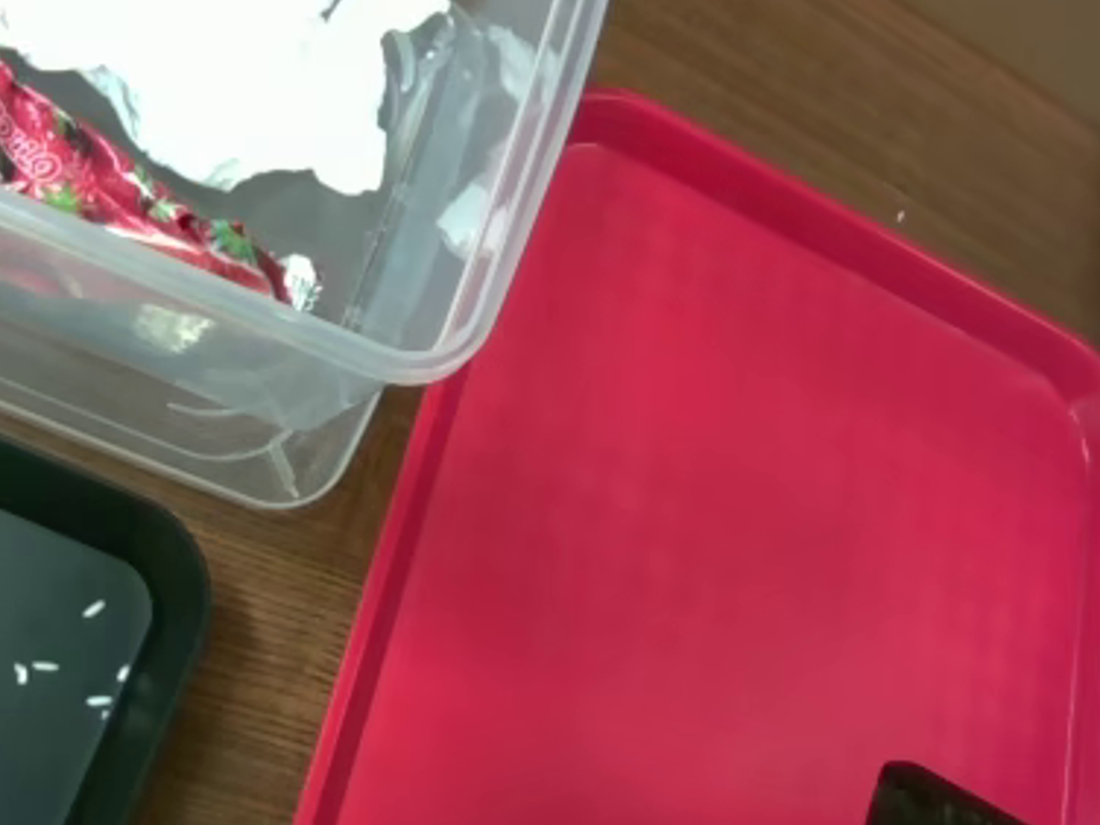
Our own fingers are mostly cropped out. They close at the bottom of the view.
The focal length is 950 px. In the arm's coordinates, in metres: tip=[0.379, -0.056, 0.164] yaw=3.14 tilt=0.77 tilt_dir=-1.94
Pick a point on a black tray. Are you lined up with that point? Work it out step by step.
Black tray: pixel (48, 545)
Where the gripper would land if it went straight down: (192, 751)
Error right in the image: about -0.041 m
Error up in the image: about 0.053 m
Image right, in the arm's axes = (cos(yaw), sin(yaw)) = (cos(3.14), sin(3.14)) = (-1.000, 0.002)
Image up, in the arm's axes = (-sin(yaw), cos(yaw)) = (-0.002, -1.000)
Move = error right * image right + error up * image up = -0.041 * (-1.000, 0.002) + 0.053 * (-0.002, -1.000) = (0.041, -0.053) m
Target = tip + move = (0.379, -0.056) + (0.041, -0.053) = (0.420, -0.109) m
Distance to move = sqrt(0.041^2 + (-0.053)^2) = 0.067 m
Lined up (within 0.02 m)? 0.067 >= 0.02, so no
